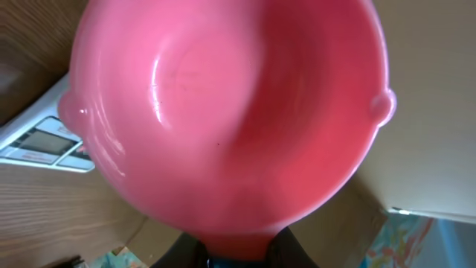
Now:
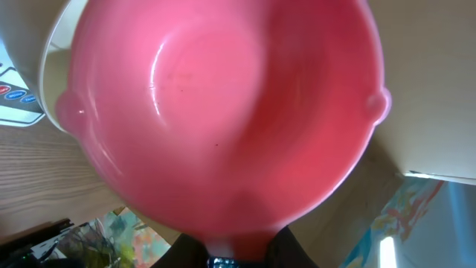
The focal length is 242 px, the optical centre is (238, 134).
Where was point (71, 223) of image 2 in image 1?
[82, 260]
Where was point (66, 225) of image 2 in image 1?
[78, 262]
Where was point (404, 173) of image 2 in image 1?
[388, 210]
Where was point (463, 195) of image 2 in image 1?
[455, 233]
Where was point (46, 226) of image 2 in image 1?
[61, 262]
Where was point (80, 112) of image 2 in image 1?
moved
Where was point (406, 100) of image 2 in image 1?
[377, 145]
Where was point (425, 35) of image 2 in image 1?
hidden
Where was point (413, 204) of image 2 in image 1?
[407, 242]
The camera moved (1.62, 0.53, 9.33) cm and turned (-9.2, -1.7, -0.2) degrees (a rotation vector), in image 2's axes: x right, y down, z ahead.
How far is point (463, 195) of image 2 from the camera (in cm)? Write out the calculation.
In image 1: (455, 233)
Lens distortion: small
With the camera's turn undone = (455, 233) rotated by (9.2, 1.7, 0.2) degrees = (456, 193)
Shift in x = 456 − 463 = -7 px, too small to triangulate
Depth ≈ 211.8 cm
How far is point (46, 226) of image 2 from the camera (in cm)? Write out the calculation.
In image 1: (61, 262)
Lens distortion: small
With the camera's turn undone = (61, 262) rotated by (9.2, 1.7, 0.2) degrees = (83, 213)
Shift in x = 83 − 46 = 37 px
Pixels from centre = 83 − 238 = -155 px
Depth = (focal length × move right − pixels from centre × move ahead) / shift = (242 × 1.62 − (-155) × 9.33) / 37 = (392.04 − (-1446.15)) / 37 = 1838.19 / 37 = 49.7 cm
